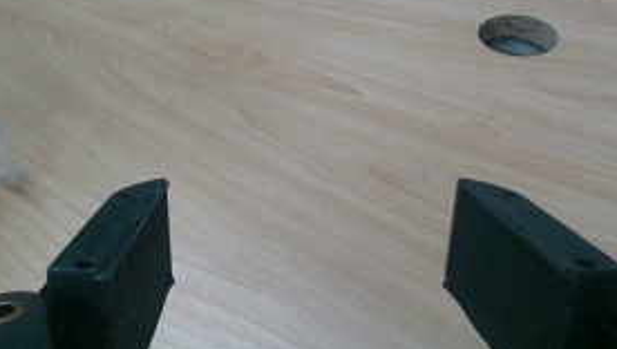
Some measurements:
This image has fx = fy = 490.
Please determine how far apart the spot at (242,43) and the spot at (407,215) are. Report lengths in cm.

19 cm

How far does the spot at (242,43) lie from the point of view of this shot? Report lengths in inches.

14 in

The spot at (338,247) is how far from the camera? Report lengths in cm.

23 cm

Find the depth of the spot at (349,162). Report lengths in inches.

11 in

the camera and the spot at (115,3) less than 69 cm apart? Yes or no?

yes

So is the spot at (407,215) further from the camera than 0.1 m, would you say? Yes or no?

yes

